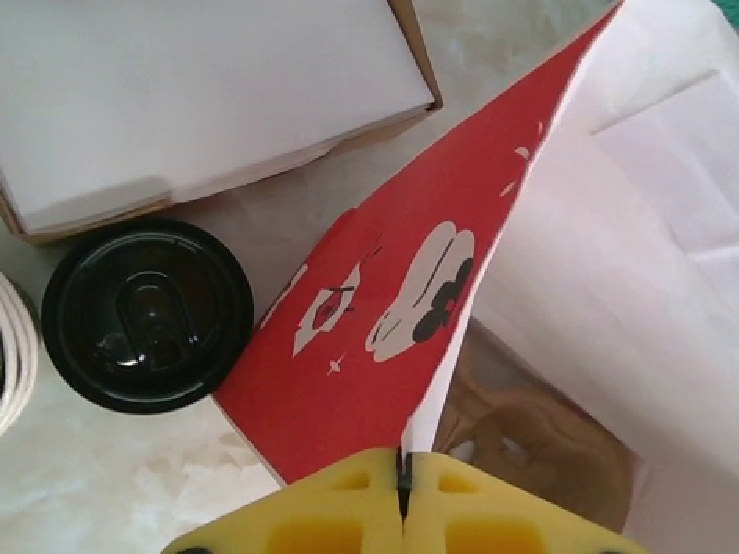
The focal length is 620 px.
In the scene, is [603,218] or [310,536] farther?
[603,218]

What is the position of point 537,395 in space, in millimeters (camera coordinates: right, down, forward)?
(95, 66, 344)

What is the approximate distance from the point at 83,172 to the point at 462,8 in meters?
0.25

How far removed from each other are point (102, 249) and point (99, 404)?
0.07 metres

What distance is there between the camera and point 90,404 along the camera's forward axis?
12.16 inches

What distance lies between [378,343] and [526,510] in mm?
65

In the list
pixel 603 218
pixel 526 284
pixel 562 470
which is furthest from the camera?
pixel 562 470

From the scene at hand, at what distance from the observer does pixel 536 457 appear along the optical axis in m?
0.35

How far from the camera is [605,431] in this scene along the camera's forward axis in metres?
0.34

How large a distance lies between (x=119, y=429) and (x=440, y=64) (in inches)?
10.84

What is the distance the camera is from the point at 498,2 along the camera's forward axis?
15.49 inches

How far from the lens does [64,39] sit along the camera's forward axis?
0.27m

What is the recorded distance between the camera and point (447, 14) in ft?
1.25

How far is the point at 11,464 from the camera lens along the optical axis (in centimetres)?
29.7

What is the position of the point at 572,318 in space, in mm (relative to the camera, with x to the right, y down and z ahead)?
(84, 17, 250)

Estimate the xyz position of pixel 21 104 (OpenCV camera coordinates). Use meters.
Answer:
(-0.147, -0.073, 0.264)

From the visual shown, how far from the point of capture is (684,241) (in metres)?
0.16

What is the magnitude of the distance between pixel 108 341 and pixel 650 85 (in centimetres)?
25.3

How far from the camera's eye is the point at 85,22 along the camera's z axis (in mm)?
274

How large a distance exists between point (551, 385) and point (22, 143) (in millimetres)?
283

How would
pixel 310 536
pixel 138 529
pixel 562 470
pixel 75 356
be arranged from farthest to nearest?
pixel 562 470 → pixel 138 529 → pixel 75 356 → pixel 310 536

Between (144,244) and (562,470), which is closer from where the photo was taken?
(144,244)
